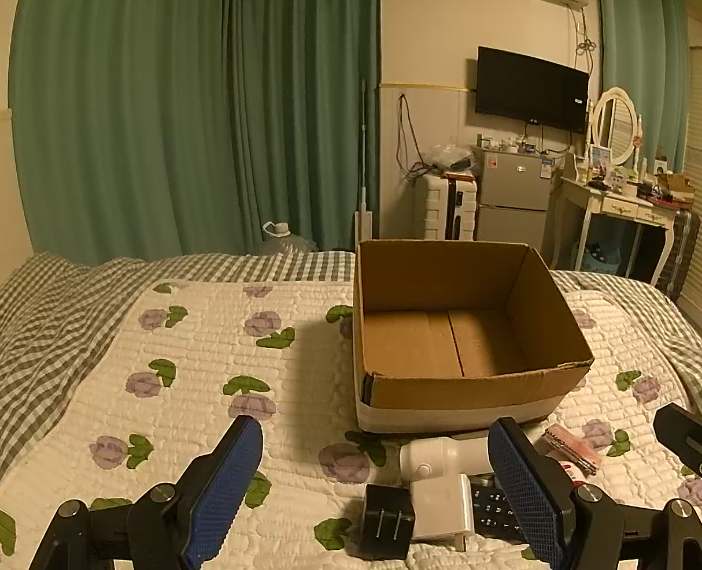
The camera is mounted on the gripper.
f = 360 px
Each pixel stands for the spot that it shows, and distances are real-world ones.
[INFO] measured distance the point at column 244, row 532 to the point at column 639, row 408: 45.8 cm
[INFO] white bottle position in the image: column 444, row 455
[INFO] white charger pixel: column 442, row 513
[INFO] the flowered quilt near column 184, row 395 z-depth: 35.2 cm
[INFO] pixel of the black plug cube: column 387, row 522
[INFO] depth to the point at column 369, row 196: 222.2 cm
